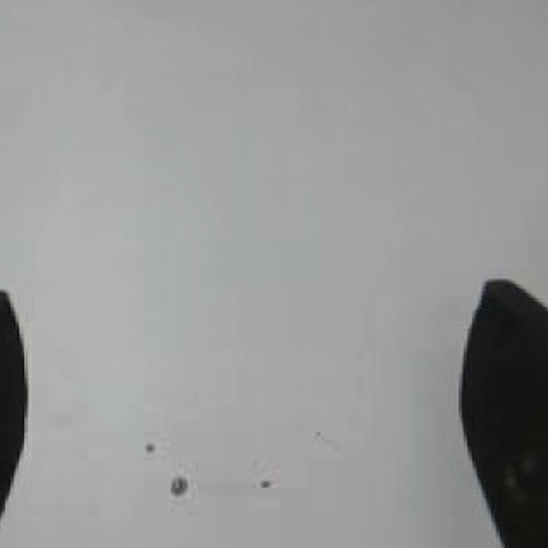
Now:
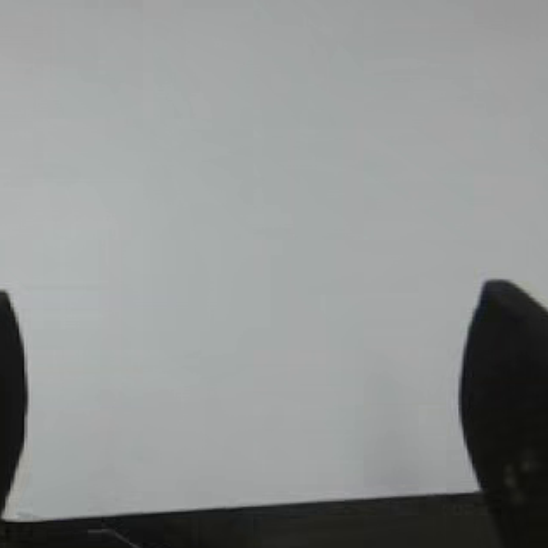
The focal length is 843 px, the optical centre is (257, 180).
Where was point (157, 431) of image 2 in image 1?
out of view
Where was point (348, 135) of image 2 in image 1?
out of view
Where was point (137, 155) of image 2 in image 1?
out of view
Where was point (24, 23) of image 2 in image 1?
out of view
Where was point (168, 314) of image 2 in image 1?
out of view
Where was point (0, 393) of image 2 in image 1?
on the gripper
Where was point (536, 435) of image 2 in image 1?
on the gripper
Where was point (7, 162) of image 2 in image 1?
out of view
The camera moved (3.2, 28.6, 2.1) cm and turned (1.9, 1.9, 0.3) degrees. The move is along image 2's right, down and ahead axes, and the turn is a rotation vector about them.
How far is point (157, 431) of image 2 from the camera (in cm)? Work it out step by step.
In image 1: out of view, so can't triangulate
Depth by eye ≈ 36.2 cm
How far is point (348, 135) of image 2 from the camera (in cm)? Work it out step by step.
In image 1: out of view, so can't triangulate
Depth by eye ≈ 39.6 cm
